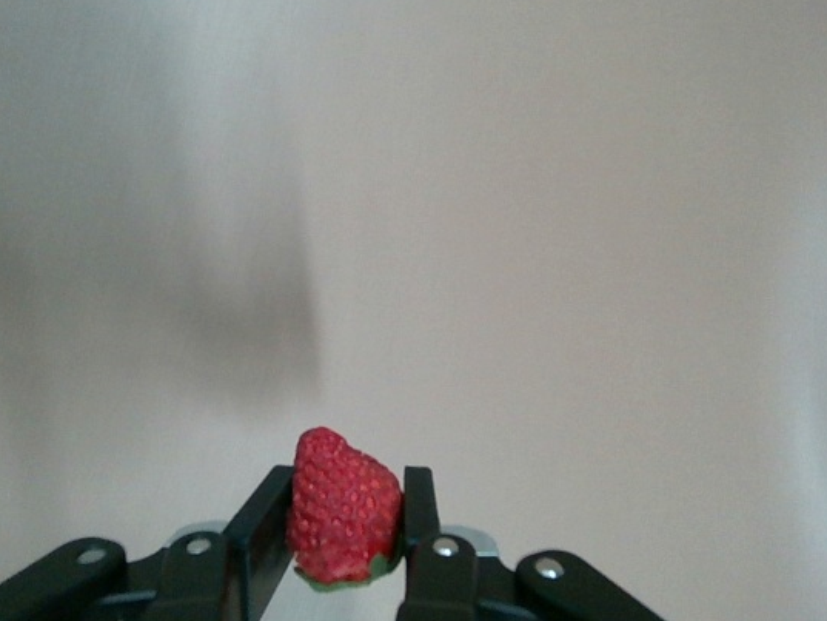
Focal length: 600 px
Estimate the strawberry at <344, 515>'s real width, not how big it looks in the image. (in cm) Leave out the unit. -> 2.5
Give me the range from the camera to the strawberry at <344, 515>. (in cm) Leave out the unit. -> 13.0
